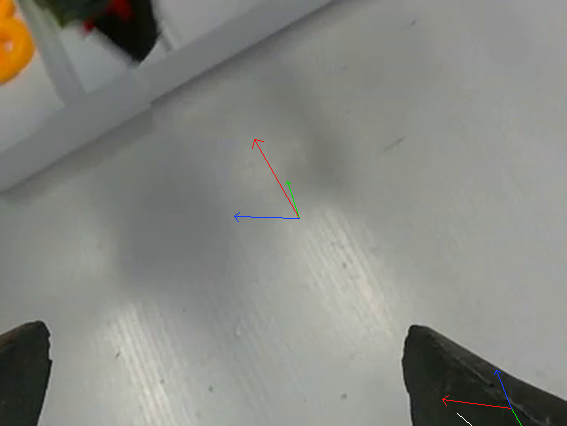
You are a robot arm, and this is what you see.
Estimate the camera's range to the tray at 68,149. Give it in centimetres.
Around 41.9 cm.

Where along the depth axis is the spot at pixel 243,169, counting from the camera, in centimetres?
Around 40.8 cm.

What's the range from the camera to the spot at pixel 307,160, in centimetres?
Around 40.4 cm.

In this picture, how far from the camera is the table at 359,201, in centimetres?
Around 39.1 cm.

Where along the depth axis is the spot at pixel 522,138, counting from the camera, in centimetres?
Around 39.3 cm.

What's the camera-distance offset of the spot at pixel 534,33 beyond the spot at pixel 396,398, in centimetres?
Around 6.4 cm.

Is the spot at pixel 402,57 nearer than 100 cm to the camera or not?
Yes.

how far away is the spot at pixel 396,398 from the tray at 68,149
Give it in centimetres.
Around 26.8 cm.

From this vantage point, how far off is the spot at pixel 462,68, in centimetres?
Around 41.3 cm.

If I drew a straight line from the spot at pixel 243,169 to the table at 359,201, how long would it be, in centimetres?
Around 7.8 cm.

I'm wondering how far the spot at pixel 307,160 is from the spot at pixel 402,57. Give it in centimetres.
Around 9.3 cm.

